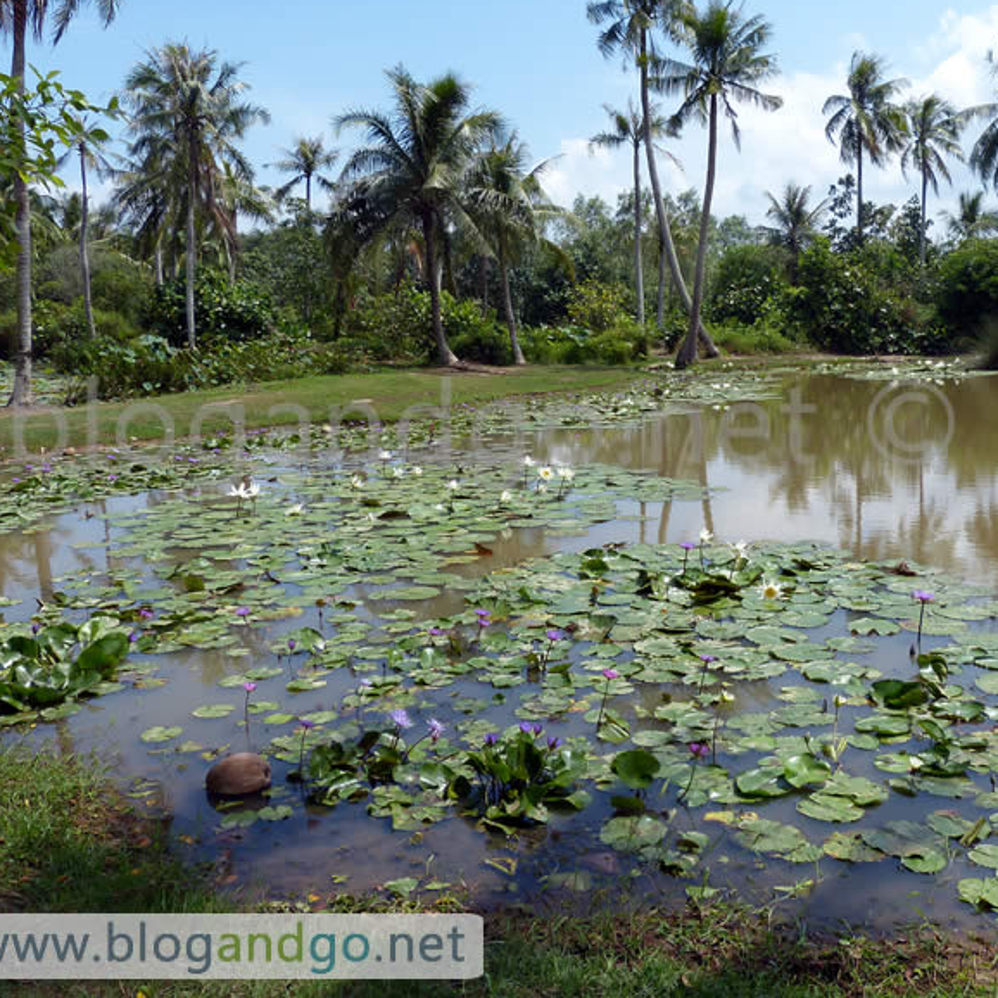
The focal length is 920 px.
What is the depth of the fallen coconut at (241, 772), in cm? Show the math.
Edge pixels: (206, 776), (271, 776)
Physical span: about 21.6 cm
Span in the image = 271 - 206 = 65 px
Distance = focal length * physical span / span in the image = 920 * 21.6 / 65 = 305.7 cm
